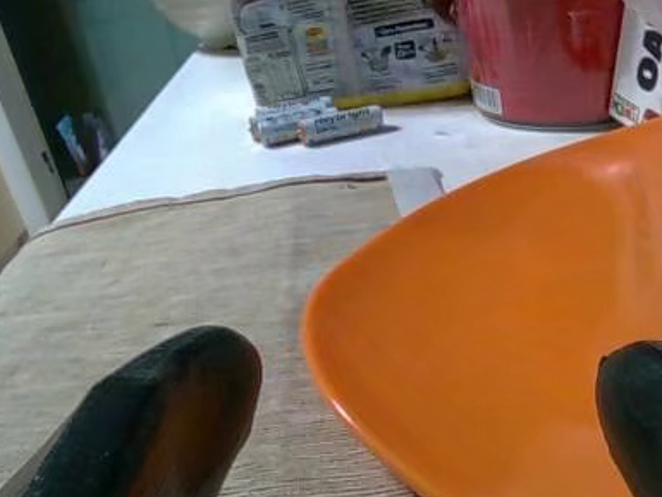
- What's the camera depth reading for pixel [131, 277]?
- 10.6 inches
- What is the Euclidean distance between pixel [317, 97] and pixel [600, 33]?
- 7.0 inches
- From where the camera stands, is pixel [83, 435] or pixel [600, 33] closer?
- Pixel [83, 435]
